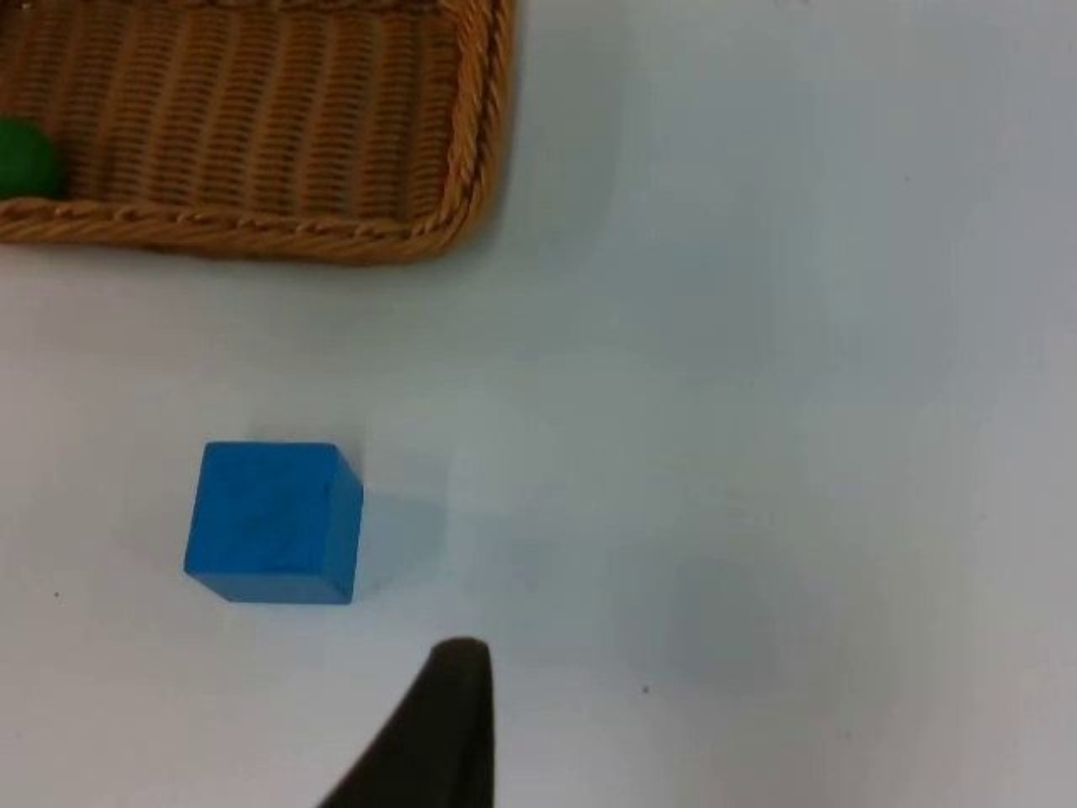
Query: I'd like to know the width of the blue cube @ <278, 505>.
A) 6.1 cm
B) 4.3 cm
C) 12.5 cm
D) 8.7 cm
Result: A
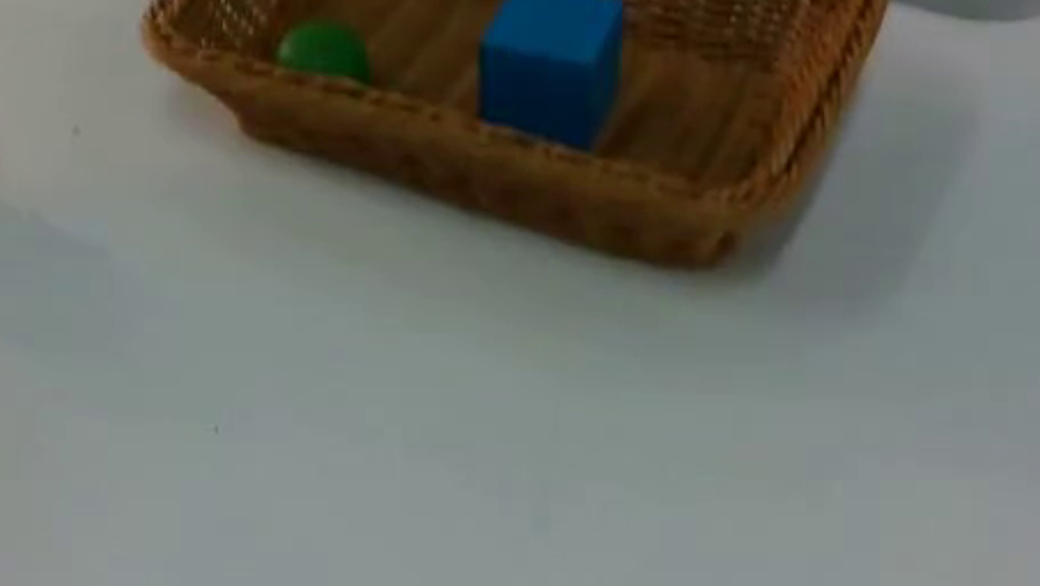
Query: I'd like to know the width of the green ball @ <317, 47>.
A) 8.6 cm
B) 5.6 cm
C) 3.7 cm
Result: C
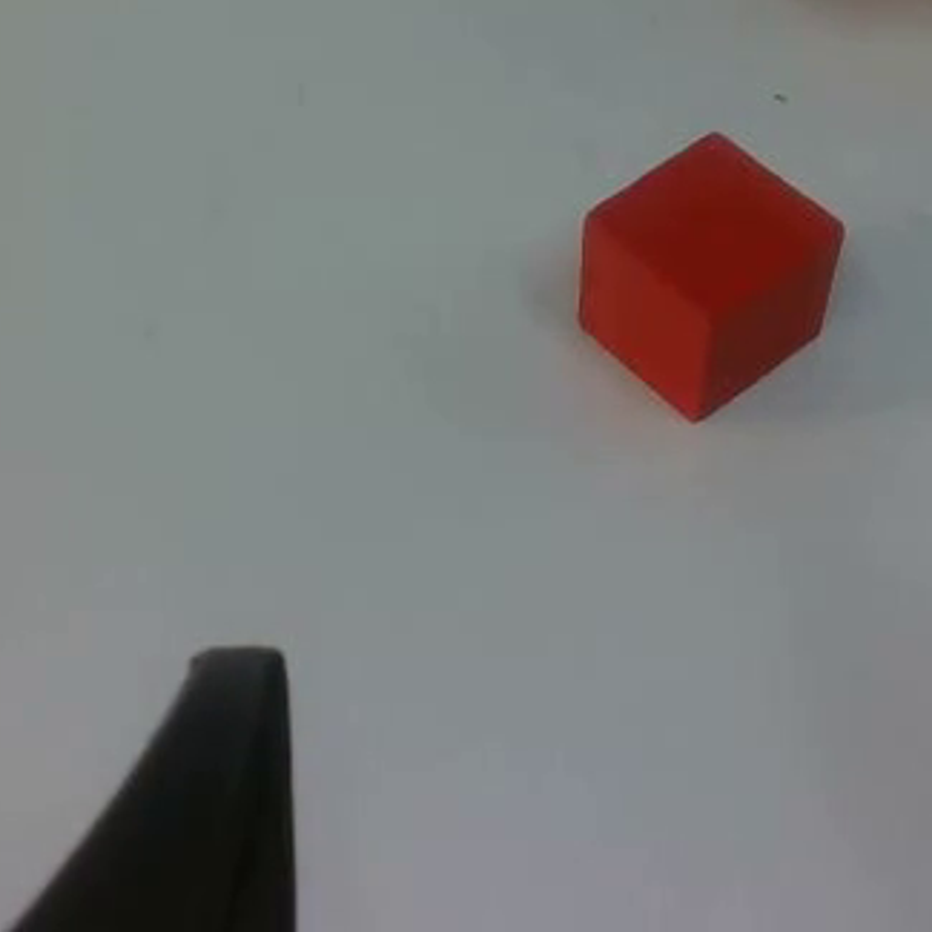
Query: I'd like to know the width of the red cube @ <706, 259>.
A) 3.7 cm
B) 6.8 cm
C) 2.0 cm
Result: B
